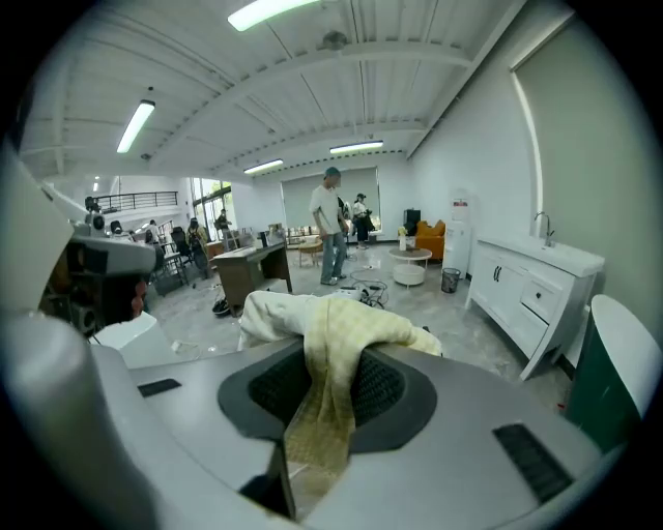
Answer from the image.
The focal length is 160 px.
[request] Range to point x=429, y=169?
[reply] 2.89 metres
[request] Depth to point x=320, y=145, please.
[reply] 3.40 metres
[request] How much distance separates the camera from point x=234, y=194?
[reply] 5.41 metres
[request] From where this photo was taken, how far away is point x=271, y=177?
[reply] 4.96 metres
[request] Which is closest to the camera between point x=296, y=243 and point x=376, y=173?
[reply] point x=376, y=173
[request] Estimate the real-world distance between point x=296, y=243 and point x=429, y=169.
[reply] 4.65 metres
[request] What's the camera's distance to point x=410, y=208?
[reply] 4.38 metres
